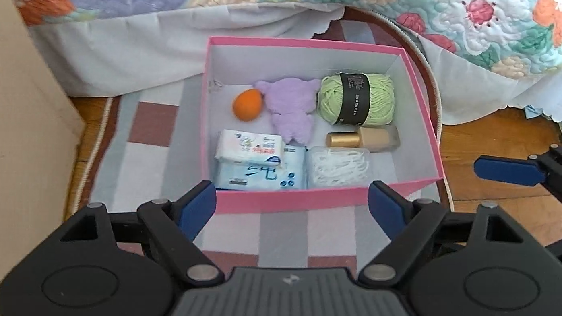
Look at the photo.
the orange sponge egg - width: 1.8 inches
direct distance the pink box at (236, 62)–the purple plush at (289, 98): 3.6 inches
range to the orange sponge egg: 16.4 inches
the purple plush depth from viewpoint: 16.9 inches
